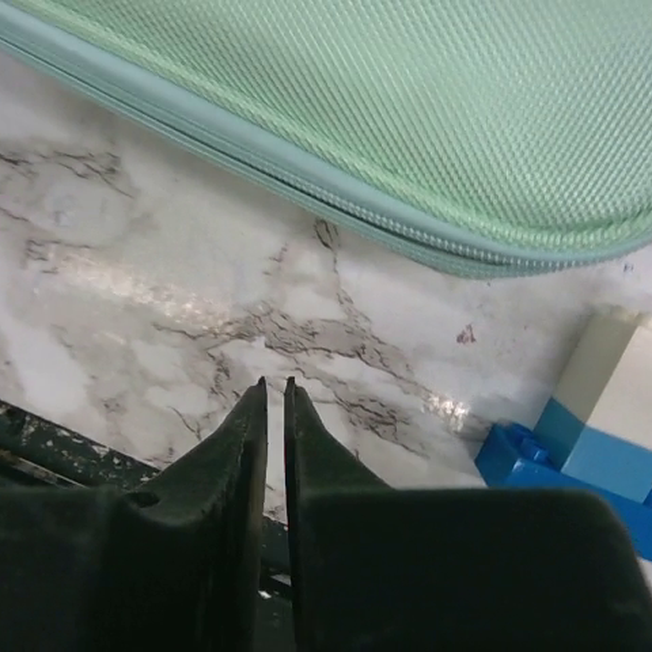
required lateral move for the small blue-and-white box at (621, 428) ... right
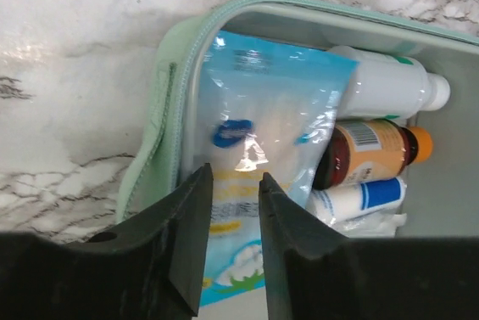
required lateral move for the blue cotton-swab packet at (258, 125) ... right
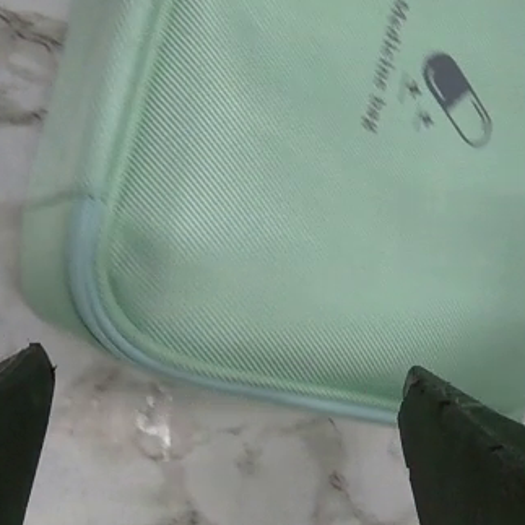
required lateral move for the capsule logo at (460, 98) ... right
